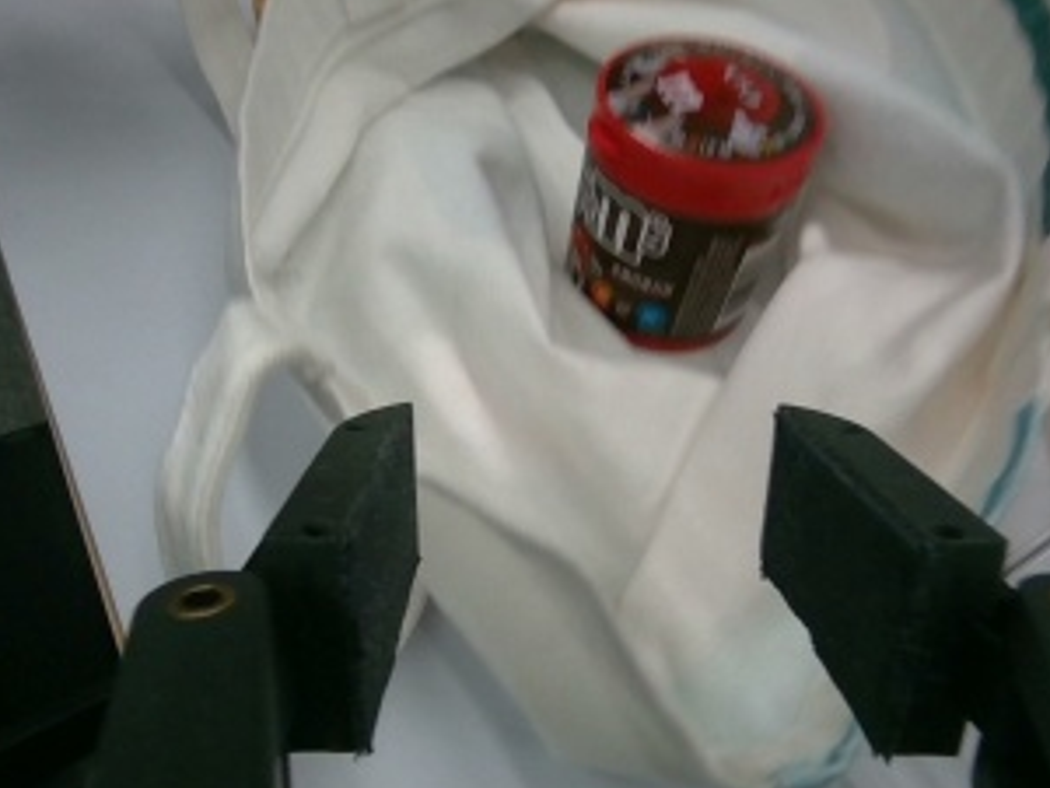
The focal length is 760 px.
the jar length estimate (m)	0.091
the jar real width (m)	0.057
